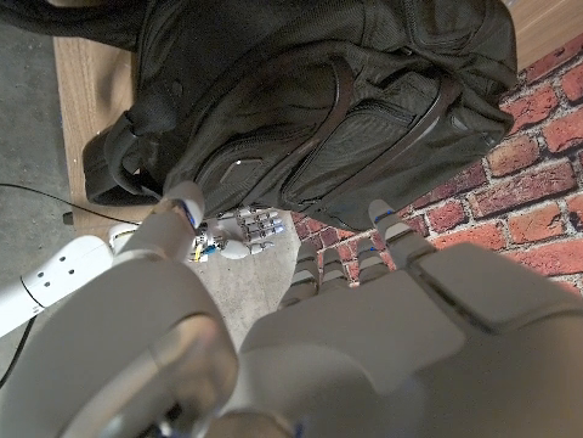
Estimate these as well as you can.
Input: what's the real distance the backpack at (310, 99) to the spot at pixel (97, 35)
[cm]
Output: 15.5
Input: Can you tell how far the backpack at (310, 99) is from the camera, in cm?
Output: 20.6
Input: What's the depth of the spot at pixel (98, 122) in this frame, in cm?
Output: 35.0
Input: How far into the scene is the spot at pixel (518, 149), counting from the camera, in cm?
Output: 57.2
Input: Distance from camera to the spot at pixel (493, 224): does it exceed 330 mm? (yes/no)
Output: Yes
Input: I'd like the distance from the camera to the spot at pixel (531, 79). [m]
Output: 0.549
